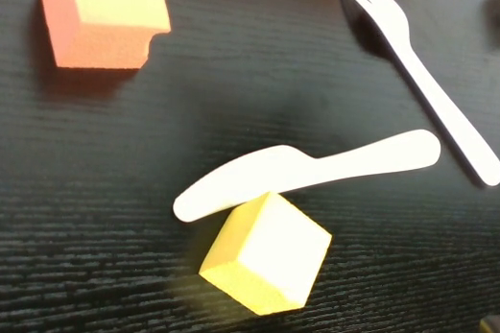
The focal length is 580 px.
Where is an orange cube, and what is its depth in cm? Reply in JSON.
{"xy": [104, 18], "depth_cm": 22.6}
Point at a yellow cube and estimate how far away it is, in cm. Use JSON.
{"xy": [266, 255], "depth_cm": 22.4}
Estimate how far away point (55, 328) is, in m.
0.211
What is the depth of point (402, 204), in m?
0.332
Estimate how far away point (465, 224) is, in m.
0.359
